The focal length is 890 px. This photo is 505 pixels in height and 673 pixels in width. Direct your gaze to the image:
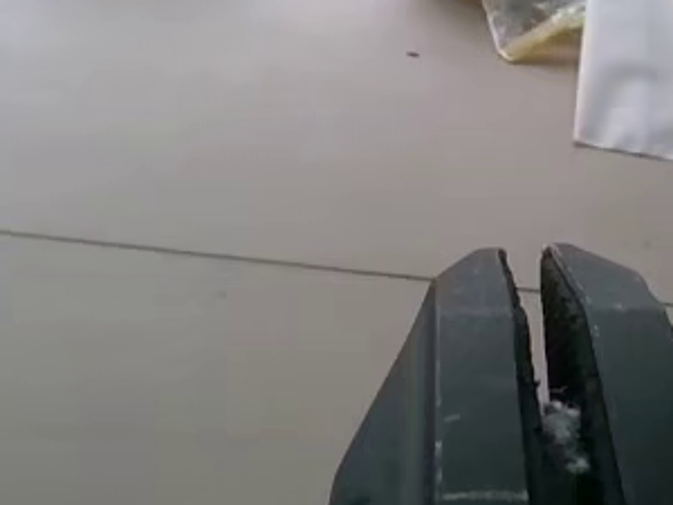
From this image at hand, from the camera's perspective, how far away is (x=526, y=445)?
6.5 centimetres

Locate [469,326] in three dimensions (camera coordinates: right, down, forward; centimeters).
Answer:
(1.2, 0.6, 7.6)

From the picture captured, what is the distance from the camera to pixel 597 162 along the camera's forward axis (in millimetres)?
292

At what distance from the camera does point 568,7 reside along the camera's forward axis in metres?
0.389

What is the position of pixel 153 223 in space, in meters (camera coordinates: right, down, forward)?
(-0.047, -0.008, 0.239)

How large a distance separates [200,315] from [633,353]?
0.148 metres

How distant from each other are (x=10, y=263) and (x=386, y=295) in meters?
0.091

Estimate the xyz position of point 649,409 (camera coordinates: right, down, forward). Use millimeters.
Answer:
(24, 12, 66)

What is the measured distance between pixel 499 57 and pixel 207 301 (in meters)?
0.199

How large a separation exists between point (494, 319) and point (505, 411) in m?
0.012

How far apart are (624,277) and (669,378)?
17mm

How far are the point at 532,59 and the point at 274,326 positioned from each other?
20.6 cm

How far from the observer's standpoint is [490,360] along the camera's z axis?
71 mm

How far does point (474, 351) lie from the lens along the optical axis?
0.072m

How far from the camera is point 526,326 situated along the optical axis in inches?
3.06

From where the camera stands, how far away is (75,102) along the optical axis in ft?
0.975

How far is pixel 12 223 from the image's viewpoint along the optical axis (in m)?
0.236

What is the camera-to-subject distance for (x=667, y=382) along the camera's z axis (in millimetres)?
68
